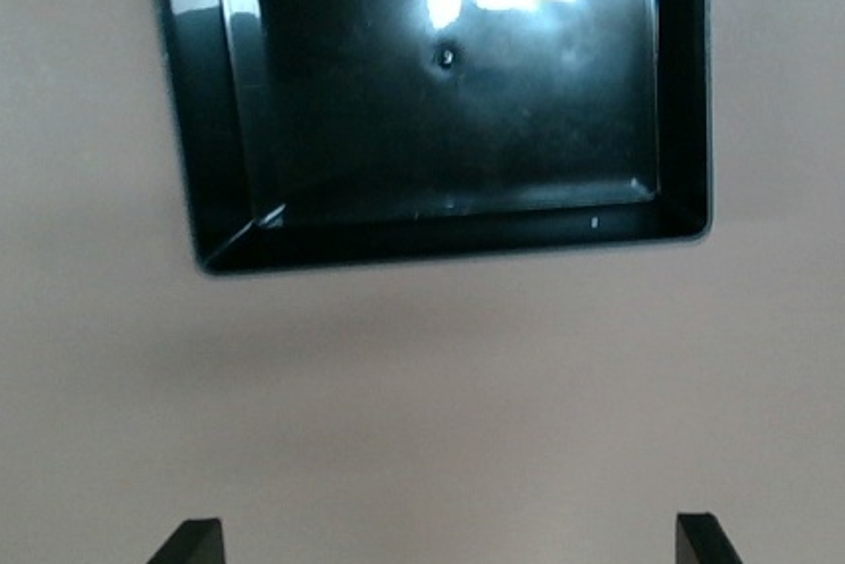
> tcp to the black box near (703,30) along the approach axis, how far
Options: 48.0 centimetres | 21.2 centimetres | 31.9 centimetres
31.9 centimetres
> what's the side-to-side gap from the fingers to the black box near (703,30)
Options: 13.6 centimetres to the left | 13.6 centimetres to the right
13.6 centimetres to the right
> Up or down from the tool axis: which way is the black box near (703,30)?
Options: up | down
up
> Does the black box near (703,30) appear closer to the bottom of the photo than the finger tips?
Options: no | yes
no
